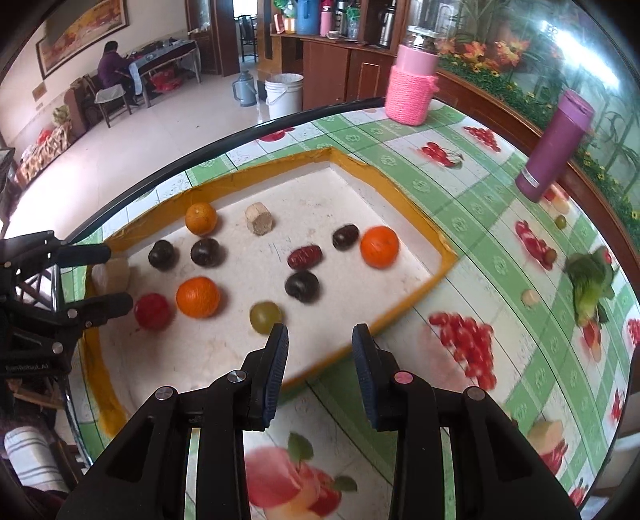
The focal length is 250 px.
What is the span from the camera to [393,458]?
0.443 feet

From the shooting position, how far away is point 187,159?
27.8 cm

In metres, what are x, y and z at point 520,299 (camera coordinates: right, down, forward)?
(0.223, 0.036, 0.201)

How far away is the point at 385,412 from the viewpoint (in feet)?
0.212

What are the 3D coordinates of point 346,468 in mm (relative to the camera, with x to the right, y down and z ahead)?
(21, 145, 132)

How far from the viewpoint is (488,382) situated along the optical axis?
0.161m

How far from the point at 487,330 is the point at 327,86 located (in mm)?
1583

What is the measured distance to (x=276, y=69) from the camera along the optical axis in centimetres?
155.4

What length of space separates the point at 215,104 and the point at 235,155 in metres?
2.473

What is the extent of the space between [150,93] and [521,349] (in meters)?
4.399

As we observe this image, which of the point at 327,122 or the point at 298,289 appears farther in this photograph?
the point at 327,122

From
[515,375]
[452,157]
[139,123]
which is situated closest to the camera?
[515,375]

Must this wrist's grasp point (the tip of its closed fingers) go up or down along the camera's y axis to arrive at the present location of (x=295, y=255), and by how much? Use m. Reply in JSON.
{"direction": "up", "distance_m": 0.046}

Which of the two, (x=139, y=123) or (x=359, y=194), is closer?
(x=359, y=194)

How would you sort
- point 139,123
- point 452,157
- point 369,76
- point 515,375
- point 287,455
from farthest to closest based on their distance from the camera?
point 139,123 > point 369,76 > point 452,157 > point 515,375 > point 287,455

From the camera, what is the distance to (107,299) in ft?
0.370

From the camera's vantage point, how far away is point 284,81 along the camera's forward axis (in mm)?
1539

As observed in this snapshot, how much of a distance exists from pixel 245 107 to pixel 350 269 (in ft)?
7.879

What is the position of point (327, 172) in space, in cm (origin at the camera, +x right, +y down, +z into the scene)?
(1.1, -11.0, 27.2)

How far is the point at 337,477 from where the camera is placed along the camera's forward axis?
128 mm

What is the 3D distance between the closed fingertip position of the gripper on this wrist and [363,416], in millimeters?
82

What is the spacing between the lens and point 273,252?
0.714 feet

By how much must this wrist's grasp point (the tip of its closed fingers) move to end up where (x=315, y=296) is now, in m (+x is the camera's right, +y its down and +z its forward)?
(-0.003, -0.013, 0.068)

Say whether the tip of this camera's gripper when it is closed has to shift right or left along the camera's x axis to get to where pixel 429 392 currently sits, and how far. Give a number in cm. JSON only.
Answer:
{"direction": "right", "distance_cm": 3.5}

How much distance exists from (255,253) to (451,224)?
8.29 inches

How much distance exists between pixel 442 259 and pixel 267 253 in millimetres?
151

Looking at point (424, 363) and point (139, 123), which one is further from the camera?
point (139, 123)
